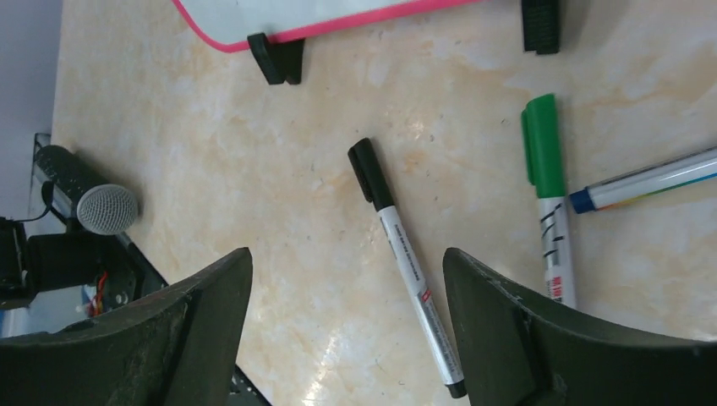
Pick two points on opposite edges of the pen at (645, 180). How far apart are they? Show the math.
Real size ≈ 1.0 cm
Endpoints: (641, 168), (650, 195)
Apparent size = sqrt((650 - 641)^2 + (195 - 168)^2) = 28 px
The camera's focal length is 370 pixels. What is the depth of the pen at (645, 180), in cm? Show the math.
Depth = focal length * real size / apparent size = 370 * 1.0 / 28 = 13.2 cm
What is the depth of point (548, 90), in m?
0.155
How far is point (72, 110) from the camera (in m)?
0.491
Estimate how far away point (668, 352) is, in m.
0.043
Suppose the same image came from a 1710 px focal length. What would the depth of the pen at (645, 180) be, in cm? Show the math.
Depth = focal length * real size / apparent size = 1710 * 1.0 / 28 = 61.1 cm
